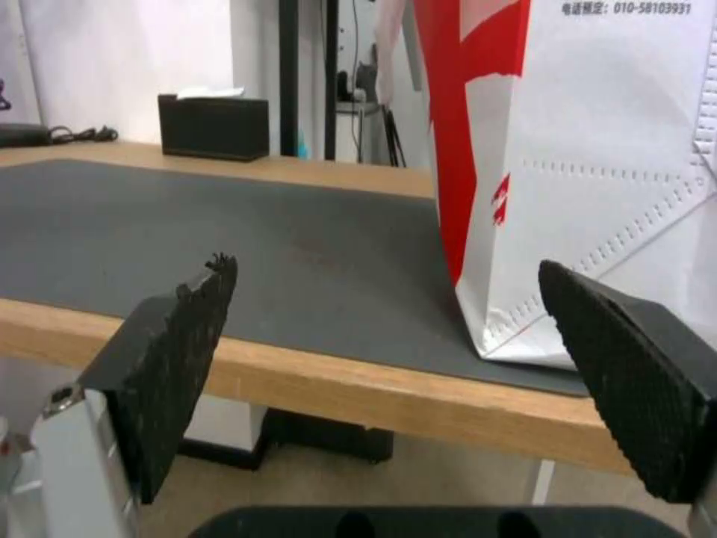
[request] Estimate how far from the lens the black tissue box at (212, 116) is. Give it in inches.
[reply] 29.3 inches.
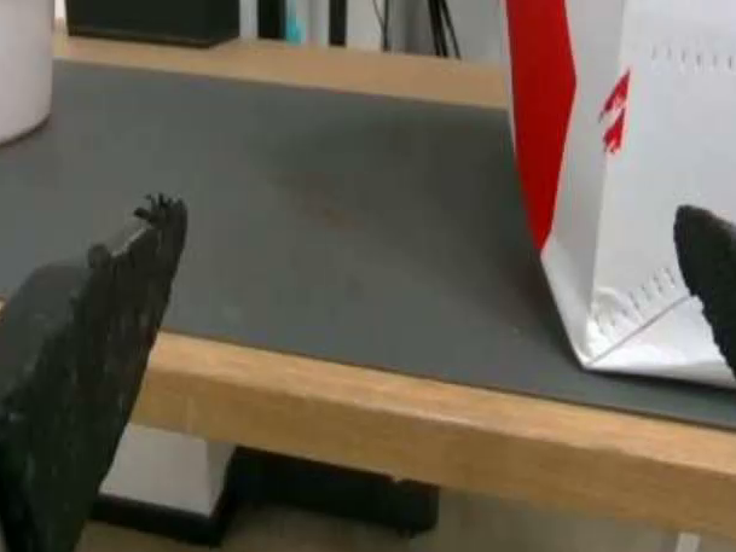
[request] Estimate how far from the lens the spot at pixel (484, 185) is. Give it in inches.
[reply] 16.9 inches.
